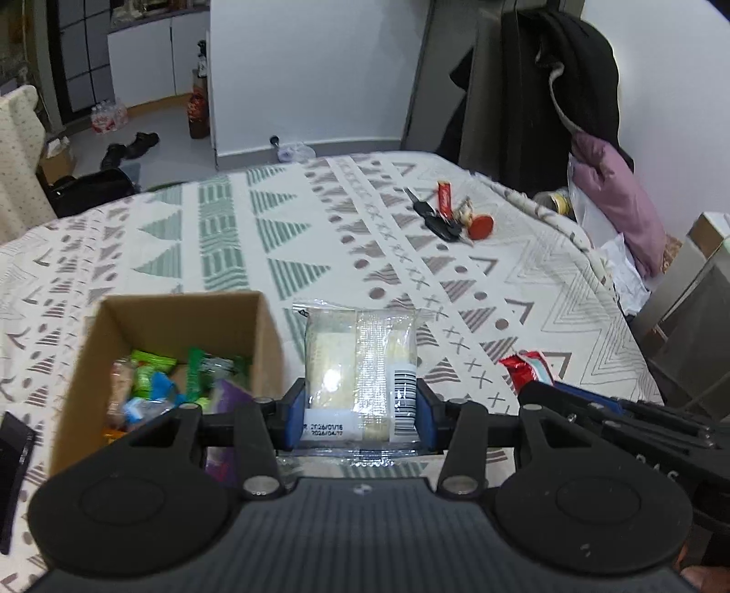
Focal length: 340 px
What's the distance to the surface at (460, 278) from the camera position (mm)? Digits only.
423

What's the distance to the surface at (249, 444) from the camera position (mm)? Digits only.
74

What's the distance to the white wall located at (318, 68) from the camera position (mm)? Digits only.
1194

